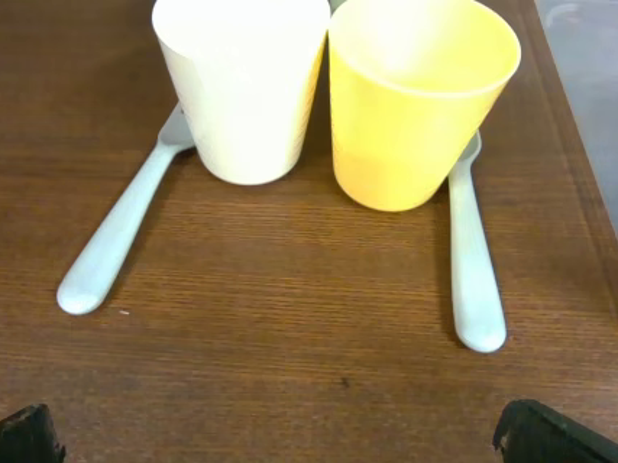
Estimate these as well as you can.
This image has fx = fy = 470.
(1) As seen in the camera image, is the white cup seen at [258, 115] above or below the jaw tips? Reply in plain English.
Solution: The white cup seen at [258, 115] appears above the jaw tips in the camera image.
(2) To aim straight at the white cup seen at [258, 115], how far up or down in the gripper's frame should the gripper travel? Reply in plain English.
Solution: 3.9 centimeters up in the wrist view.
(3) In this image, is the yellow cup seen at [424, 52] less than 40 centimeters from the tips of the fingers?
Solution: Yes
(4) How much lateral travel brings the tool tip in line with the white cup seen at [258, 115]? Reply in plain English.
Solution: I'd say 1.2 centimeters to the left.
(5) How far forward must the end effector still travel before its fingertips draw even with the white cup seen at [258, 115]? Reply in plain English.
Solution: I'd say 14.4 centimeters.
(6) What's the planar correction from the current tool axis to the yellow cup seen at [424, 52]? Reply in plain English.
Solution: Move 6.6 centimeters to the right and 6.4 centimeters up.
